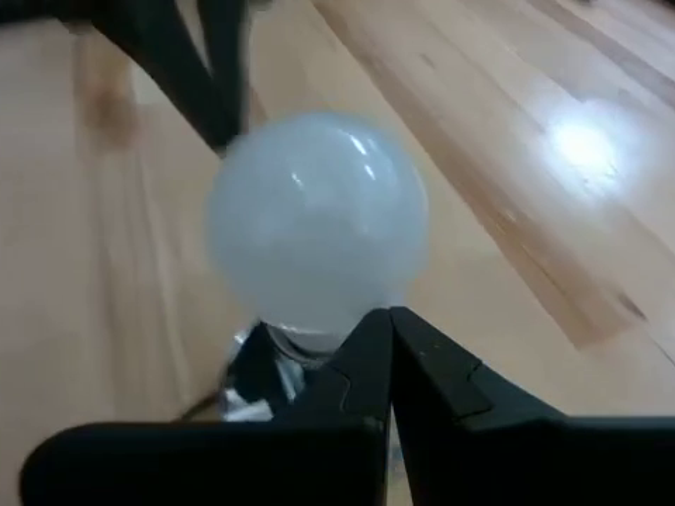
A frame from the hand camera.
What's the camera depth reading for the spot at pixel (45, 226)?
About 293 millimeters from the camera.
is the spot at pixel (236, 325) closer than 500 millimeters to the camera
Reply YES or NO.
YES.
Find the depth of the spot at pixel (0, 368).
Looks like 237 millimeters.
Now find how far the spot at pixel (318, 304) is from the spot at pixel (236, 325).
I'd say 138 millimeters.
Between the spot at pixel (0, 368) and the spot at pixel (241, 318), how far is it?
Roughly 121 millimeters.
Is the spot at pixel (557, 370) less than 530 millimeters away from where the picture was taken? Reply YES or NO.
YES.
